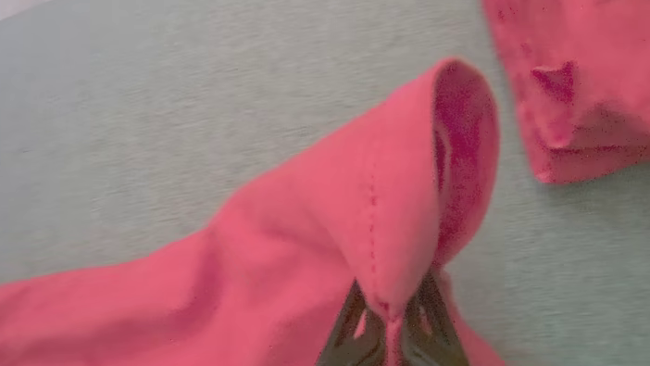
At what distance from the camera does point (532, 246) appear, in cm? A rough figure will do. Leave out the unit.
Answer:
18
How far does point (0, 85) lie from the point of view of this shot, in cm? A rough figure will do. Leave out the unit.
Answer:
35
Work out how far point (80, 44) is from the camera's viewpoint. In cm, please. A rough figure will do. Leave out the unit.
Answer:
35
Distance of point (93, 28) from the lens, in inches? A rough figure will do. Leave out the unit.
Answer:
14
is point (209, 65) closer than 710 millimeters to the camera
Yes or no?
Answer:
Yes
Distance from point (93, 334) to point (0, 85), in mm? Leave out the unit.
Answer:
238
